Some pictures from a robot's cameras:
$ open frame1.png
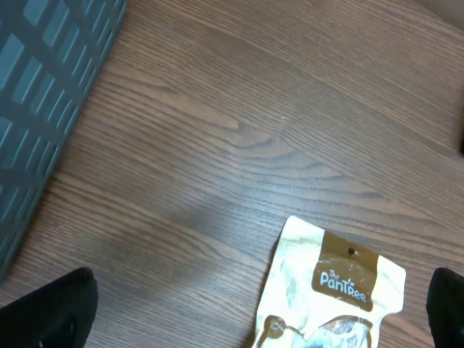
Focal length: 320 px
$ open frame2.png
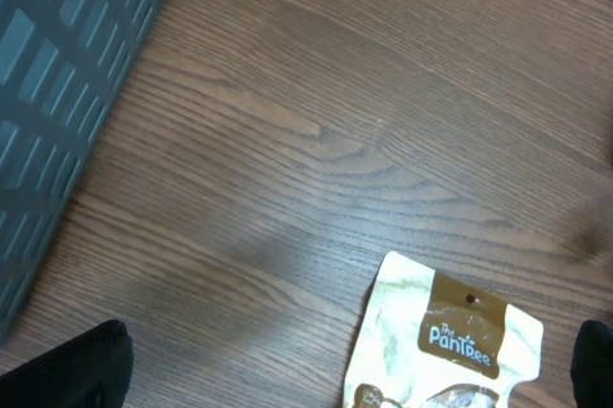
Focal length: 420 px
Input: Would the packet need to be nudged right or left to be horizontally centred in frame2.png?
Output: left
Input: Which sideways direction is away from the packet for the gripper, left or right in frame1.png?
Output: left
